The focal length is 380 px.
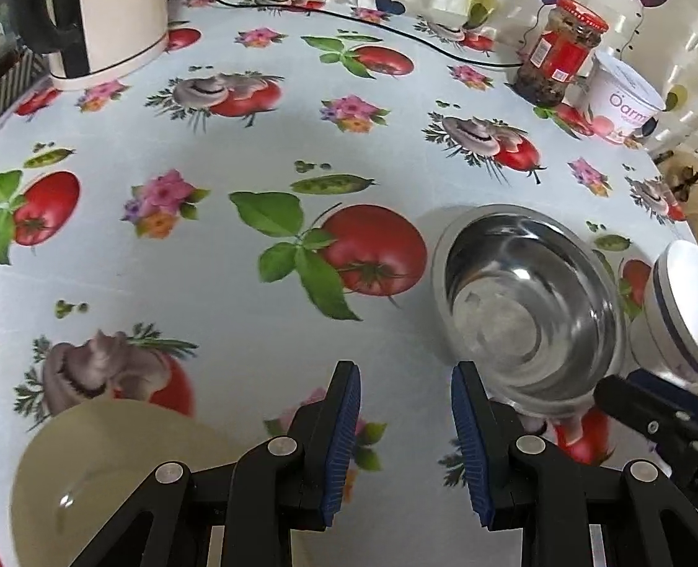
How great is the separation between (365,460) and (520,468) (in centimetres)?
12.0

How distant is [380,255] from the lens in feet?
0.761

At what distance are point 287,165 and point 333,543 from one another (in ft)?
0.761

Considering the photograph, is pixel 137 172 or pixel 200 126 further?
pixel 200 126

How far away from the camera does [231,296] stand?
204mm

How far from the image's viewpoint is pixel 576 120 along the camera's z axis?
0.386 metres

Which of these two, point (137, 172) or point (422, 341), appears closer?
point (422, 341)

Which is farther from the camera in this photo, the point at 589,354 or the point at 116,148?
the point at 116,148

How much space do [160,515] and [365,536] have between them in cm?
13.2

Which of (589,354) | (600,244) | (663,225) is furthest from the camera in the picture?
(663,225)

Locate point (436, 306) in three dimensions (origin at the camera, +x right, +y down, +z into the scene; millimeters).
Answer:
(41, 11, 177)

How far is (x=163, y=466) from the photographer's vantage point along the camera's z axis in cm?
6.8

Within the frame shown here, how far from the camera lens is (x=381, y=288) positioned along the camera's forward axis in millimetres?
220

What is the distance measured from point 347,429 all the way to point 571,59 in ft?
1.407

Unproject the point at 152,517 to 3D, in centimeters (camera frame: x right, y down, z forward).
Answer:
(-3.9, 4.4, 5.6)

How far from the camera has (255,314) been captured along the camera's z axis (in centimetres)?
20.1

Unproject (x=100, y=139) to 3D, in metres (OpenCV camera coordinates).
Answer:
(-0.206, -0.113, 0.246)

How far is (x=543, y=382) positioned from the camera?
20.1 centimetres

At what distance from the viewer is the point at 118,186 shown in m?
0.227

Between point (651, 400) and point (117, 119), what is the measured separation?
1.323ft

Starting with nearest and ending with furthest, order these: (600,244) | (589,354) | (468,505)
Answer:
(468,505)
(589,354)
(600,244)

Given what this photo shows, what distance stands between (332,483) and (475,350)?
0.513 ft

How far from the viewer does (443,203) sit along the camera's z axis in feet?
0.859
